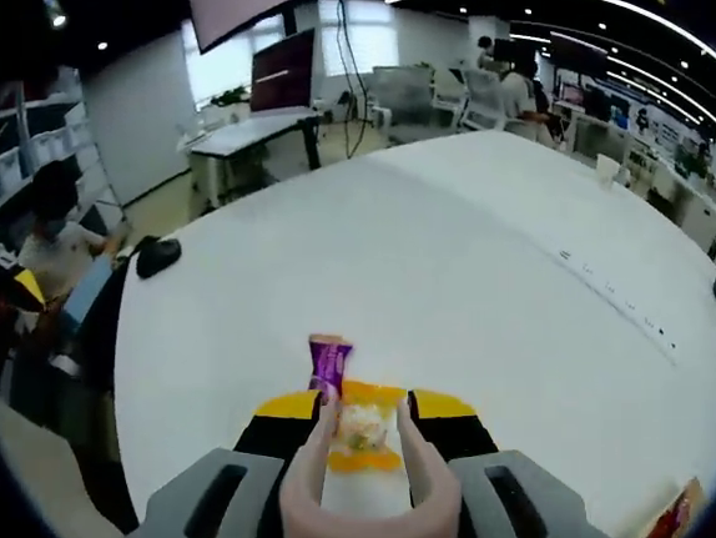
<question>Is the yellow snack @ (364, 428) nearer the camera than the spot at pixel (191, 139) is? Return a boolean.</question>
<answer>True</answer>
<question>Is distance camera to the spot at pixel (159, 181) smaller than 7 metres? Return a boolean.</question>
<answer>True</answer>
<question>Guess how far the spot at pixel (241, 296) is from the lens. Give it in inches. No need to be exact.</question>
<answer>Maybe 11 inches.</answer>
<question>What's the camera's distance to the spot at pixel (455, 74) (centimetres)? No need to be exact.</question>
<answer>Roughly 228 centimetres from the viewpoint.</answer>
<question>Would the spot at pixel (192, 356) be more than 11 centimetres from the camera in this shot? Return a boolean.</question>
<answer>True</answer>
